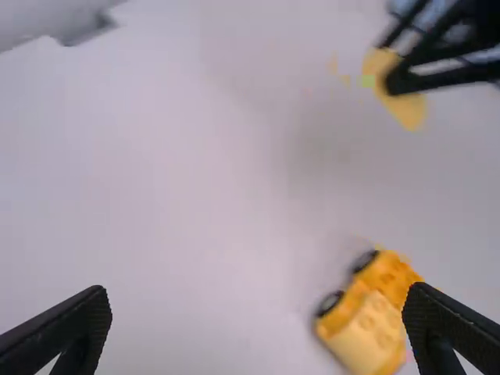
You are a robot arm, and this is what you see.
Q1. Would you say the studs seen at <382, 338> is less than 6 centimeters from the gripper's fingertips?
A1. no

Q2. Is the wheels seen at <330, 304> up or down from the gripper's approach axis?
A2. down

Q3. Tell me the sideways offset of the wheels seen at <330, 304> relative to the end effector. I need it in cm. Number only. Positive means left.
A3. -5.6

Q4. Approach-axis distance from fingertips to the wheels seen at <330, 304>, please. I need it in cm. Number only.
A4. 9.9

